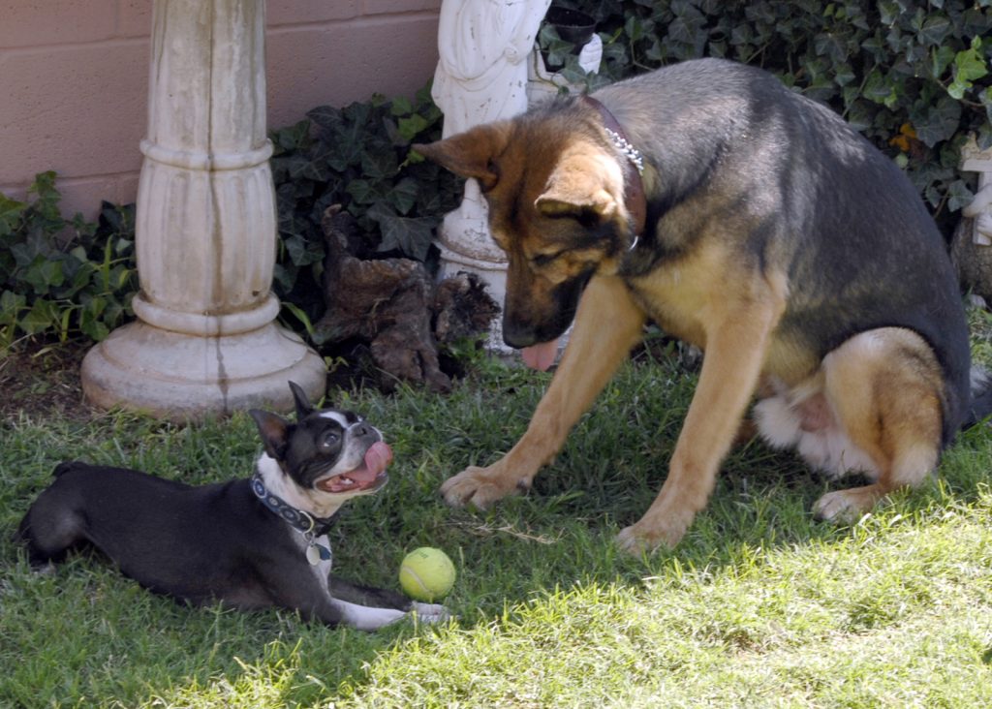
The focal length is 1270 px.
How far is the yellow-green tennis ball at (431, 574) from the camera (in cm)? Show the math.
Edges: (398, 574), (456, 574)
True size ≈ 16.8 cm
Size in pixels = 456 - 398 = 58 px
Depth = focal length * true size / size in pixels = 1270 * 16.8 / 58 = 367.9 cm
